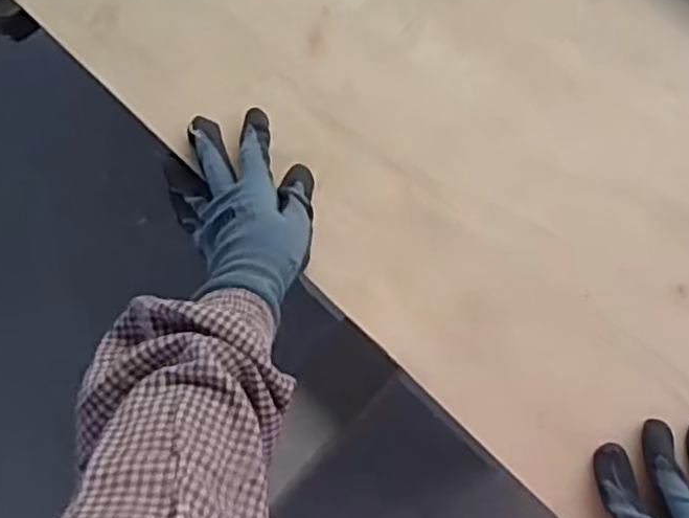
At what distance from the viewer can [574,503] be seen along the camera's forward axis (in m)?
0.43

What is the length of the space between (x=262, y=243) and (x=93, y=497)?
0.19m

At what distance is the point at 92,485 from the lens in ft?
1.04

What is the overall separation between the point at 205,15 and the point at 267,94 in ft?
0.32

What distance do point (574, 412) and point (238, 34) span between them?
0.40 m

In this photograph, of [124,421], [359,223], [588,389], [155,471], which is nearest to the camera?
[155,471]

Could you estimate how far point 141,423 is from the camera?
0.35 meters

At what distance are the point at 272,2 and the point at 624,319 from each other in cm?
38.9

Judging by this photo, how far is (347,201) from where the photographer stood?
510 mm

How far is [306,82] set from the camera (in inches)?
21.51

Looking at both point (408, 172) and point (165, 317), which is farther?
point (408, 172)

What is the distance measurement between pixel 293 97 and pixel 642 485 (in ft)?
1.25

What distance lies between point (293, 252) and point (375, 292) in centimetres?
6.5

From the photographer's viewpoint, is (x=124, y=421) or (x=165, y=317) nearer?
(x=124, y=421)

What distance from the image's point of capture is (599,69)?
505mm

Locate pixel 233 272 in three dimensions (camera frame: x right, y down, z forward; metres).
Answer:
(-0.069, 0.007, 0.454)

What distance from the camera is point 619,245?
18.54 inches

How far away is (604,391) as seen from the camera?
0.45m

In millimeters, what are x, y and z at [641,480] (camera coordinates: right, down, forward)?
(193, 143, 422)

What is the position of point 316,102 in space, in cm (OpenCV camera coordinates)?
(-2.1, -12.7, 54.0)

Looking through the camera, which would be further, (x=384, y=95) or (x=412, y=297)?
(x=384, y=95)

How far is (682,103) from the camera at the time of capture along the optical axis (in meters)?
0.49

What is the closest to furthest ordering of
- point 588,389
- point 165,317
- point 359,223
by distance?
point 165,317
point 588,389
point 359,223
